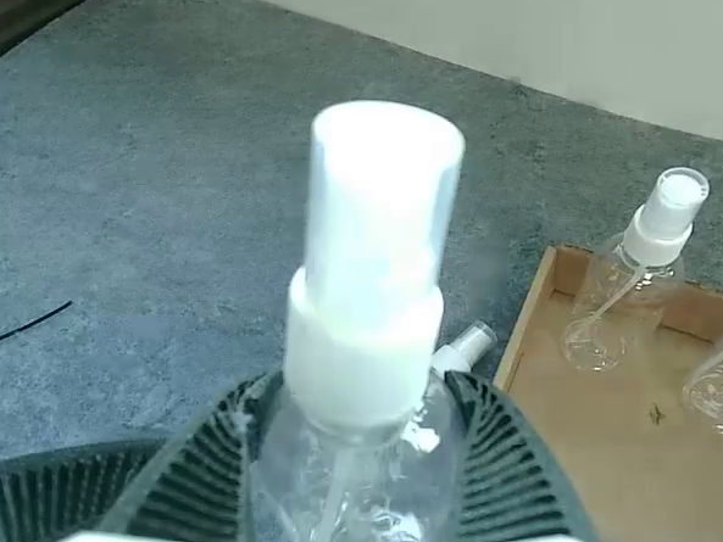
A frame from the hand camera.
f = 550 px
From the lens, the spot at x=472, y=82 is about 46 cm away.
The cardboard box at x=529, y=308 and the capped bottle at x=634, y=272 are 6 cm apart.
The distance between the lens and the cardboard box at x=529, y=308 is 29 cm.
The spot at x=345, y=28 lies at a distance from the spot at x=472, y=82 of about 14 cm.
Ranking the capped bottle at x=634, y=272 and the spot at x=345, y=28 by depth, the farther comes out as the spot at x=345, y=28.
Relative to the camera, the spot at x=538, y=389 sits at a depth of 30 cm.
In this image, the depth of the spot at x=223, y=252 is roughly 39 cm.
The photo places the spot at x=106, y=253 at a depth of 40 cm.
